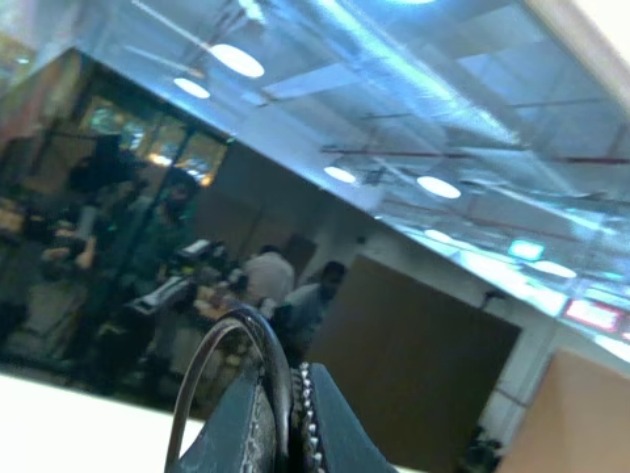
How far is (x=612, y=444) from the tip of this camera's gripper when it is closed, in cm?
100.7

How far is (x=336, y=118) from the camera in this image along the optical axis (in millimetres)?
1963

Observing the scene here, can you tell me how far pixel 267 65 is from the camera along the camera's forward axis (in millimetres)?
1760

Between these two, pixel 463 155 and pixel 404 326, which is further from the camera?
pixel 463 155

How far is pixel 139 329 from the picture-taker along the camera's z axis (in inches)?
59.01

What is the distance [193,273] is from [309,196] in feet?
1.724

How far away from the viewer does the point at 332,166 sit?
1.964 m

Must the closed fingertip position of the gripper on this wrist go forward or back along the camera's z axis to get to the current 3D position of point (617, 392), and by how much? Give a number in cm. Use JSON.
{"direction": "forward", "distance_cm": 77.8}

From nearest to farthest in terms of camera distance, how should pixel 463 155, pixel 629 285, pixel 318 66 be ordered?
pixel 318 66, pixel 463 155, pixel 629 285

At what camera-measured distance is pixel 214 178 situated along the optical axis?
1.612m

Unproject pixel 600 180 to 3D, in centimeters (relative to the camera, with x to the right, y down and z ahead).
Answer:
(120.1, -23.6, 187.6)

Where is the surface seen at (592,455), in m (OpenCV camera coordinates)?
(0.536, 0.424, 0.858)

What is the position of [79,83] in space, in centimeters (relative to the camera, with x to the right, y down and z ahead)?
(-82.1, -53.3, 142.1)

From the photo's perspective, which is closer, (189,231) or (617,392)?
(617,392)

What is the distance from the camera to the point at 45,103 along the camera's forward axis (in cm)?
135.9

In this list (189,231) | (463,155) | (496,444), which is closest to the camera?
(496,444)

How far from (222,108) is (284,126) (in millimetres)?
285

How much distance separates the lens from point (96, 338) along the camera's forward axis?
1.440m

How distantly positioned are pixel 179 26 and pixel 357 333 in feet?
4.396

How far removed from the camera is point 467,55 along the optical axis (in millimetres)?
1522

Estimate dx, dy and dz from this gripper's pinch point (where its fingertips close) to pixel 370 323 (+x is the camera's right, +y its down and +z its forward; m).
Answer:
(0.175, 0.231, 1.218)

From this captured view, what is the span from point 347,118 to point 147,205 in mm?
977

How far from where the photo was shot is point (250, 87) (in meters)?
1.765

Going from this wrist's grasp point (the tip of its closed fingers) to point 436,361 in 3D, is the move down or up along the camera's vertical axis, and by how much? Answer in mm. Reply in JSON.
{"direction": "down", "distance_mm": 312}

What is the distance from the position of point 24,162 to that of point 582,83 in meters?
1.883

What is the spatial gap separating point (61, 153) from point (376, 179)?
4.294ft

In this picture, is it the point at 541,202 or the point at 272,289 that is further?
the point at 541,202
